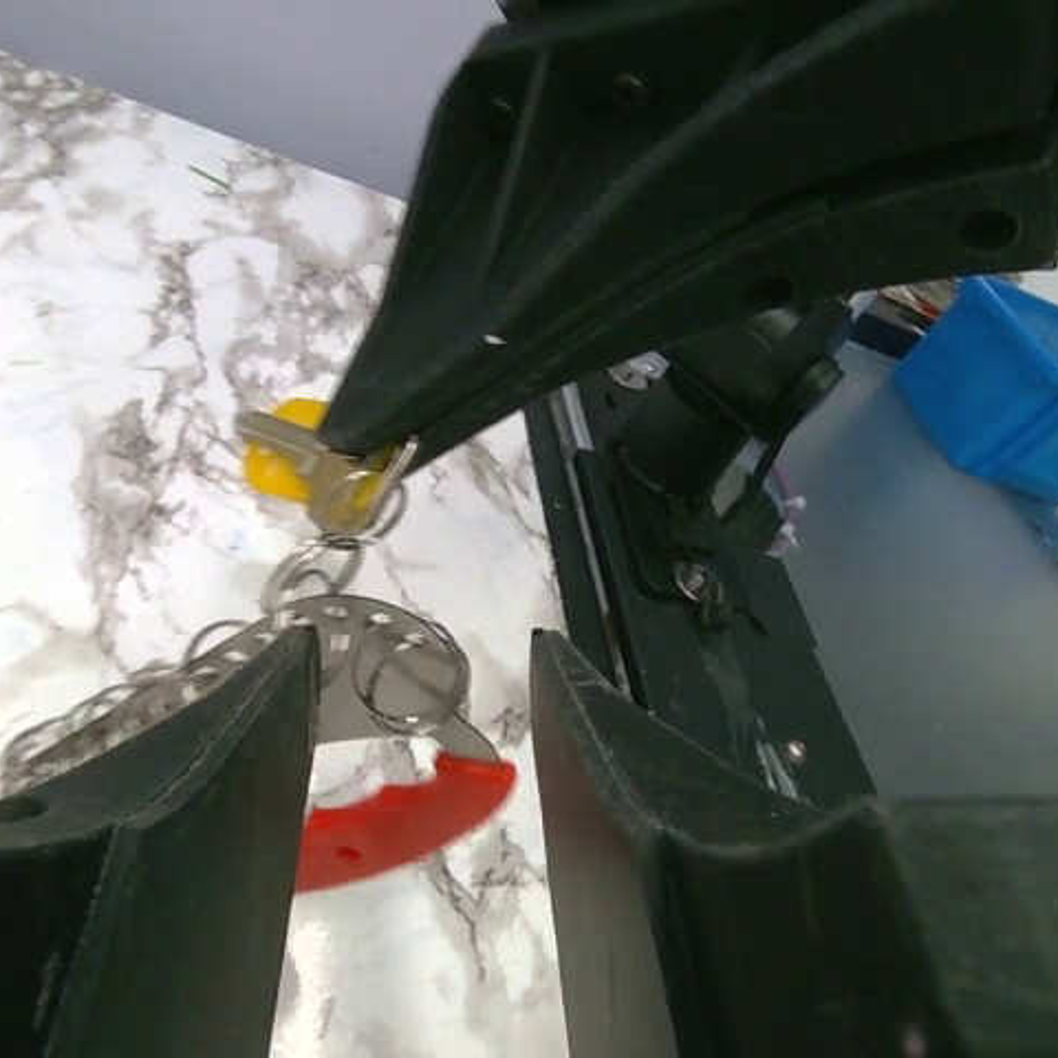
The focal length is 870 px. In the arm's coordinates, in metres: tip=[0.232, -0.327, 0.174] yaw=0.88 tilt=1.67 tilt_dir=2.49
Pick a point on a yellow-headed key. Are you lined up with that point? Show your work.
Yellow-headed key: at (300, 468)
Where the gripper would land if lowered vertically: (235, 968)
Gap right in the picture ≈ -0.027 m, ignoring height (the point only appears right of the landing spot because of the viewpoint)
Gap up in the picture ≈ 0.039 m
Picture right, in the arm's axes = (cos(yaw), sin(yaw)) = (cos(0.88), sin(0.88)) = (0.637, 0.771)
Picture up, in the arm's axes = (-sin(yaw), cos(yaw)) = (-0.771, 0.637)
Move = gap right · picture right + gap up · picture up = -0.027 · (0.637, 0.771) + 0.039 · (-0.771, 0.637) = (-0.047, 0.004) m
New position = tip + move = (0.232, -0.327) + (-0.047, 0.004) = (0.185, -0.323) m
Distance to move = √((-0.047)² + 0.004²) = 0.047 m
Lined up (within 0.02 m)? 0.047 ≥ 0.02, so no
